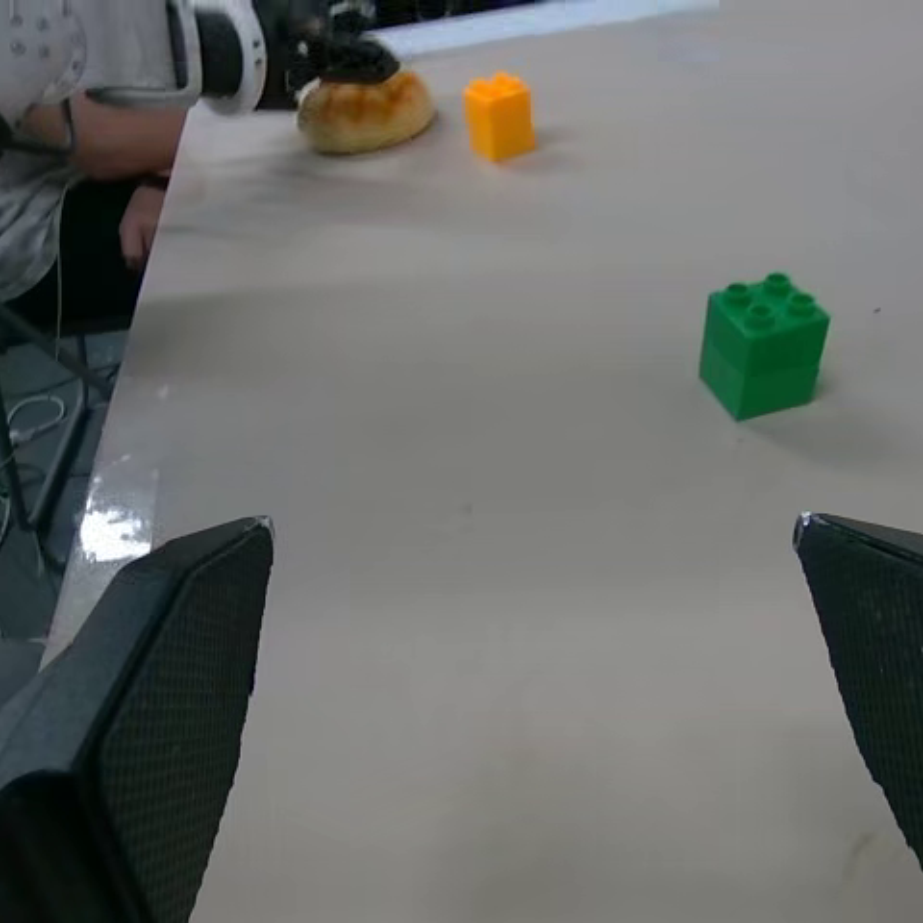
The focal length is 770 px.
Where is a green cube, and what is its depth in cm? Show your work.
Location: (764, 343)
Endpoints: (752, 418), (774, 274)
Size in the image = sqrt((774 - 752)**2 + (418 - 274)**2) = 146 px
True size ~ 5.1 cm
Distance from the camera = focal length * true size / size in the image = 770 * 5.1 / 146 = 26.9 cm
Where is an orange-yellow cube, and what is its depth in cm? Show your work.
Location: (500, 114)
Endpoints: (466, 122), (532, 111)
Size in the image = sqrt((532 - 466)**2 + (122 - 111)**2) = 67 px
True size ~ 4.2 cm
Distance from the camera = focal length * true size / size in the image = 770 * 4.2 / 67 = 48.3 cm
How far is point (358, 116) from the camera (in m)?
0.499
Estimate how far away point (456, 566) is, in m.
0.239
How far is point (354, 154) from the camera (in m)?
0.512
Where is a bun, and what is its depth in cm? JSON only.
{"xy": [368, 114], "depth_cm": 50.0}
